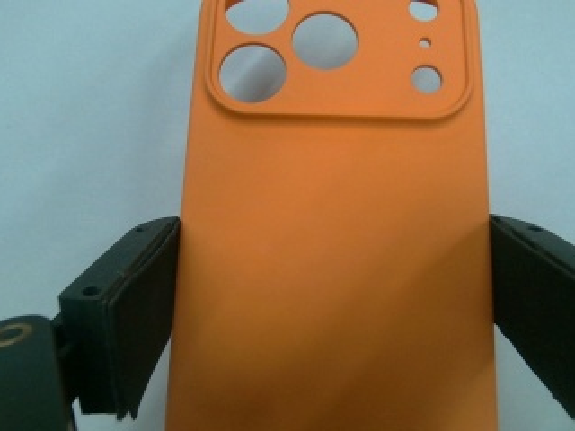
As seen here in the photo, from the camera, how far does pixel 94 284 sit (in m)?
0.062

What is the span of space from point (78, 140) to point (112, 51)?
38mm

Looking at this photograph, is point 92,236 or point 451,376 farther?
point 92,236

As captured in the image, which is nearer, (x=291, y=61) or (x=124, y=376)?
(x=124, y=376)

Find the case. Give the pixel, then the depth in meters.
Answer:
(331,243), 0.084 meters

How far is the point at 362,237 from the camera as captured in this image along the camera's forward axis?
3.31 inches

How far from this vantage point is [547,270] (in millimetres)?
68

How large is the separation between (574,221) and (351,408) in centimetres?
10.2

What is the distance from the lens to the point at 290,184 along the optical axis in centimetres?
8.7

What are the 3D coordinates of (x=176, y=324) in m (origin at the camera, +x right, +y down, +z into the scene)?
(-0.023, 0.023, 0.083)

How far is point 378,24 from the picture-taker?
9.2cm

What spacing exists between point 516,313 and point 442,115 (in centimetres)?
4.4

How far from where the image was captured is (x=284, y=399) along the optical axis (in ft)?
0.259

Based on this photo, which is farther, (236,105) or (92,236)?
(92,236)

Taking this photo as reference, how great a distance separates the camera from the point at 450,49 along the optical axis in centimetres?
9.0

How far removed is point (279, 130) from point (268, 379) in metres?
0.054

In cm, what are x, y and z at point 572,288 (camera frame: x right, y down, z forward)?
(4.6, 1.2, 6.2)

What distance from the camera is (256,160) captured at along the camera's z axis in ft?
0.287
